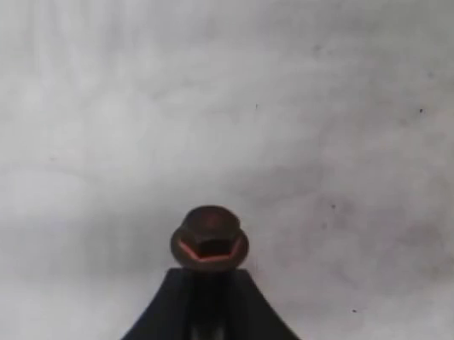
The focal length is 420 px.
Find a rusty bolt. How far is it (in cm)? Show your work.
Location: (210, 243)
Opposite edges: (171, 238), (247, 238)
Apparent size = 247 − 171 = 76 px
Physical size ≈ 1.9 cm
Distance = focal length × physical size ÷ apparent size = 420 × 1.9 ÷ 76 = 10.5 cm
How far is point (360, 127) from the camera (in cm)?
13.5
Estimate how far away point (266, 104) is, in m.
0.132
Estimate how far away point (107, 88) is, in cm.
13.0
